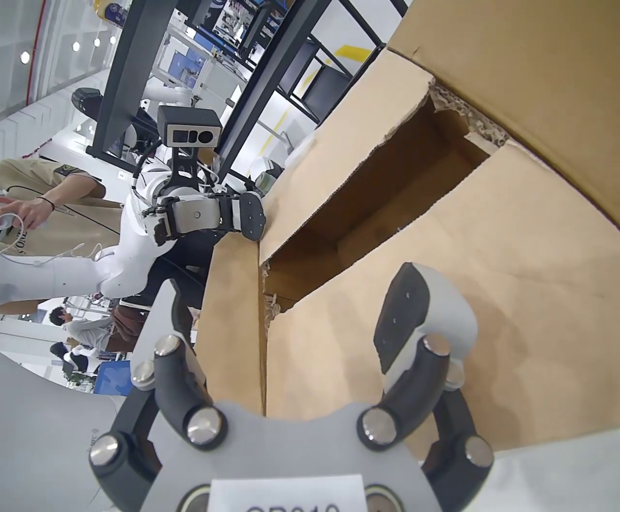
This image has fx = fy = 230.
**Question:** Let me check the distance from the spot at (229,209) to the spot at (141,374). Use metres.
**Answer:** 0.252 m

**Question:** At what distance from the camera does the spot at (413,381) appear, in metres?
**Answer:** 0.063 m

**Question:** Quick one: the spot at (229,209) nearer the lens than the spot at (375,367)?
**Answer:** no

